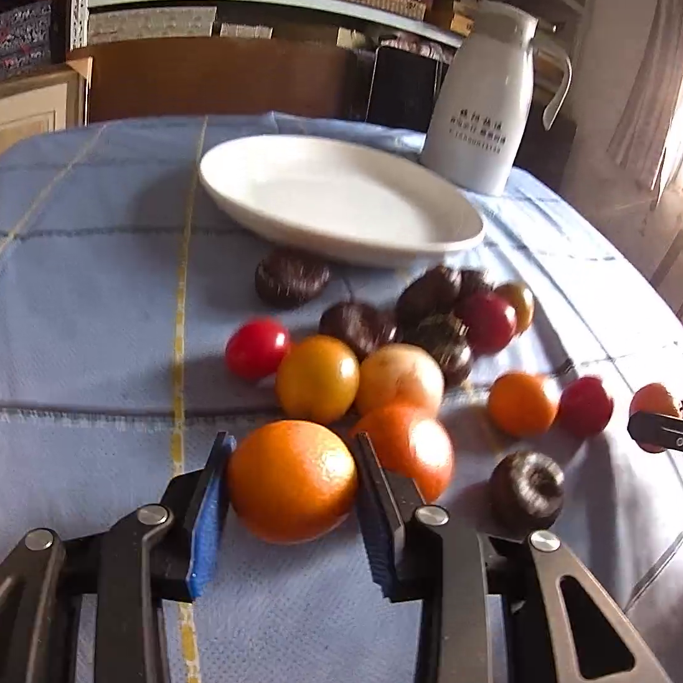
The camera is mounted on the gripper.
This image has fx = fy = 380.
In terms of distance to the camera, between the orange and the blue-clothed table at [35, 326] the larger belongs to the blue-clothed table.
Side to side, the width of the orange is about 3.6 centimeters.
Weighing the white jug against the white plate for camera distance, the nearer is the white plate.
